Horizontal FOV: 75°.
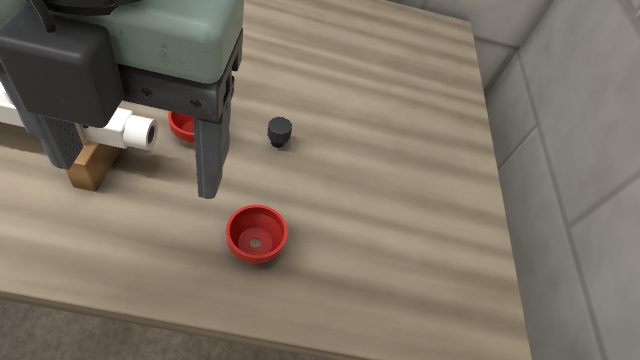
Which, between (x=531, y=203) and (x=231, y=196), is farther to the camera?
(x=531, y=203)

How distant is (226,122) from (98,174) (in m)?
0.259

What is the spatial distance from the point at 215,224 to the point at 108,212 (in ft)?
0.339

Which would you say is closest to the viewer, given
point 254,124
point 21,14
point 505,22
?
point 21,14

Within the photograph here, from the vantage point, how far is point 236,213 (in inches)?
15.88

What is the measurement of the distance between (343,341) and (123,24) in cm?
31.9

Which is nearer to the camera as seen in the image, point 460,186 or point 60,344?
point 460,186

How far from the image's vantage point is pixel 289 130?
0.475 m

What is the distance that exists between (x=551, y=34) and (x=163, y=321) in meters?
0.730

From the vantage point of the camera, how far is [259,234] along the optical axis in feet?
1.387

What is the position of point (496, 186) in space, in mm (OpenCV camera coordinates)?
(225, 8, 531)

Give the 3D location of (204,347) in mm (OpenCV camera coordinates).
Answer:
(-314, 456, 1134)

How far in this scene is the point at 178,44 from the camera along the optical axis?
155 mm

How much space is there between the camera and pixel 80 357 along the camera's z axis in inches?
41.88

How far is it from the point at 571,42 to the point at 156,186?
63.8 centimetres

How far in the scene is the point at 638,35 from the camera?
51.4cm

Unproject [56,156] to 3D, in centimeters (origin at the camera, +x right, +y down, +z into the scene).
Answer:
(-15.4, -1.4, 24.3)

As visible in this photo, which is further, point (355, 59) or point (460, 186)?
point (355, 59)

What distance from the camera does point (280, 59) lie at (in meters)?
0.596

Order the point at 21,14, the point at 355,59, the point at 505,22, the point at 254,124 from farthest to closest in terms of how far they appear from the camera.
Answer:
the point at 505,22, the point at 355,59, the point at 254,124, the point at 21,14

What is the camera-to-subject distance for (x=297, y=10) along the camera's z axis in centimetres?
67.7

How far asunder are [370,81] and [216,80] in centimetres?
46.2

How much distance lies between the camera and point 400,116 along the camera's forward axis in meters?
0.574
